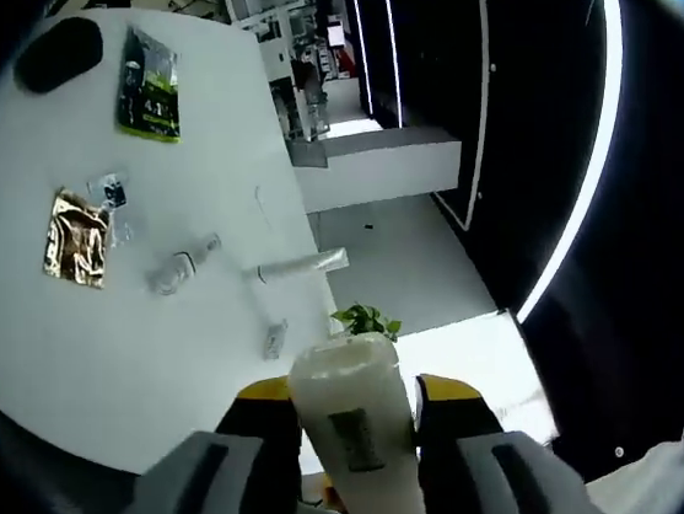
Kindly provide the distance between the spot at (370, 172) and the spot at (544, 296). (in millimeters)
2508 mm.

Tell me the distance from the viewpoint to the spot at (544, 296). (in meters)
2.108 m.

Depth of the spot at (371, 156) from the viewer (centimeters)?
291.3 cm.

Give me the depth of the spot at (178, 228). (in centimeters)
26.9 cm.

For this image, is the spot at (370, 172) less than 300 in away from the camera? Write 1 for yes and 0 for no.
1

